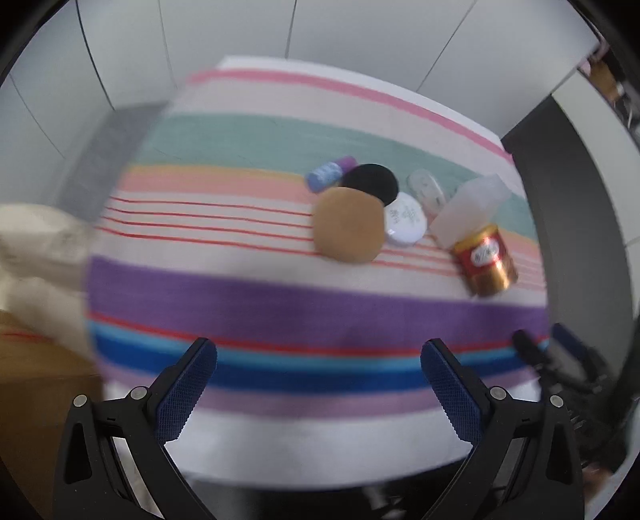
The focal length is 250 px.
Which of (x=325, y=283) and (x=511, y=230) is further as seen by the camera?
(x=511, y=230)

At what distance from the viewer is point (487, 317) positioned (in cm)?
22.9

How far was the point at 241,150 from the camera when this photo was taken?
0.722 ft

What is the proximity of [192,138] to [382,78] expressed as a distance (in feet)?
2.44

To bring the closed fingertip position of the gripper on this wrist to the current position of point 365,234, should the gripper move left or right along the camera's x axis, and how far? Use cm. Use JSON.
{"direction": "right", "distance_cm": 3.8}

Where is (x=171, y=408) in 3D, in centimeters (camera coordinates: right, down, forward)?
(-4.9, 4.6, 6.2)

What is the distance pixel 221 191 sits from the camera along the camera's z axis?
205mm

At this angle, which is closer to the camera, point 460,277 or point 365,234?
point 365,234

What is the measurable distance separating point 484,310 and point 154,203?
1.186 feet

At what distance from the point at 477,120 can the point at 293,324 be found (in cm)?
102.3

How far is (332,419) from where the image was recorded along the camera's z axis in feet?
0.57

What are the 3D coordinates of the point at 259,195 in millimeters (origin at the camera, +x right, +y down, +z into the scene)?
(-53, -67, 211)

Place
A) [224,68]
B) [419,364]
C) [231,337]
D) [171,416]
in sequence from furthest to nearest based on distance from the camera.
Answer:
1. [224,68]
2. [419,364]
3. [231,337]
4. [171,416]

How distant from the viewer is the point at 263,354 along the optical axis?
17.8 centimetres

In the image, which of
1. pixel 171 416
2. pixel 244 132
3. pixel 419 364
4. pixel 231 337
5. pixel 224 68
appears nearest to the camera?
pixel 171 416

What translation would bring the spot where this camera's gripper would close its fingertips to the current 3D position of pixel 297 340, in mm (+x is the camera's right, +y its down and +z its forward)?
(-16, 20, 55)

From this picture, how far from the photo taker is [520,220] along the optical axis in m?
0.29

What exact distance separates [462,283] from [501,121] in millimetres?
916

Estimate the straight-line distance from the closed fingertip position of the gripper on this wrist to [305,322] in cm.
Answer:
6.1

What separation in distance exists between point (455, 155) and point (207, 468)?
0.47 metres

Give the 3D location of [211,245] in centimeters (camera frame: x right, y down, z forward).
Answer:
(-8.8, -2.1, 19.1)

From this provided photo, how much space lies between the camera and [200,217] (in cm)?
19.5

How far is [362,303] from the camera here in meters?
0.20

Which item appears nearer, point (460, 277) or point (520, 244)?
point (460, 277)

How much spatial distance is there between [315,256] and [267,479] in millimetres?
201

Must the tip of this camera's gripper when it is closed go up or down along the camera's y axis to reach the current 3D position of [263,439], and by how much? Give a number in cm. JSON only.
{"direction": "down", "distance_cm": 10.0}

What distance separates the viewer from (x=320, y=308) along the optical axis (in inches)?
7.71
